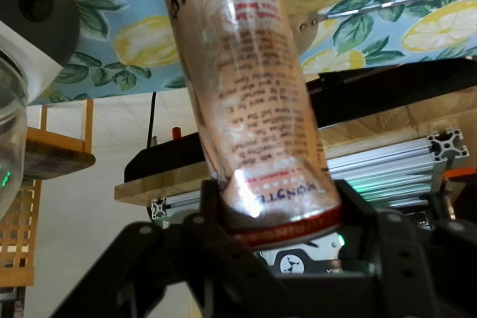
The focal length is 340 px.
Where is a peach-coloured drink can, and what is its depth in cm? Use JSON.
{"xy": [262, 146], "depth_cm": 13.8}
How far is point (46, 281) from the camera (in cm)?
238.7
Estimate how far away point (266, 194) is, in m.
0.135
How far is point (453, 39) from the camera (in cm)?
35.7
